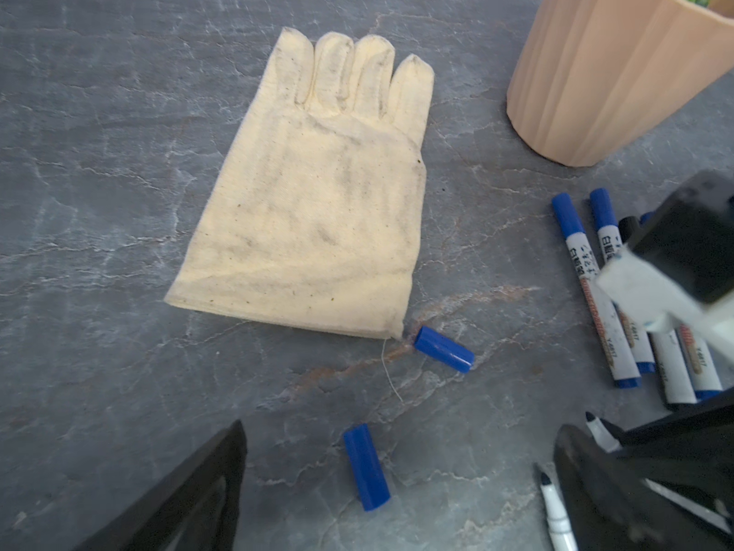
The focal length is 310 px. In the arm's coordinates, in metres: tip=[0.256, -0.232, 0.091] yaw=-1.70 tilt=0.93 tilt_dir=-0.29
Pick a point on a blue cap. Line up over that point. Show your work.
Blue cap: at (367, 467)
Spot straight below the gripper: (359, 443)
Error right in the picture ≈ 0.004 m
Error up in the picture ≈ -0.011 m
Picture right, in the arm's axes = (cos(yaw), sin(yaw)) = (cos(-1.70), sin(-1.70)) = (-0.129, -0.992)
Picture up, in the arm's axes = (-sin(yaw), cos(yaw)) = (0.992, -0.129)
Move = error right · picture right + error up · picture up = 0.004 · (-0.129, -0.992) + (-0.011) · (0.992, -0.129) = (-0.011, -0.003) m
New position = tip + move = (0.256, -0.232) + (-0.011, -0.003) = (0.245, -0.235) m
Length of the move = √((-0.011)² + (-0.003)²) = 0.011 m
Already lined up (within 0.02 m)? 0.011 < 0.02, so yes
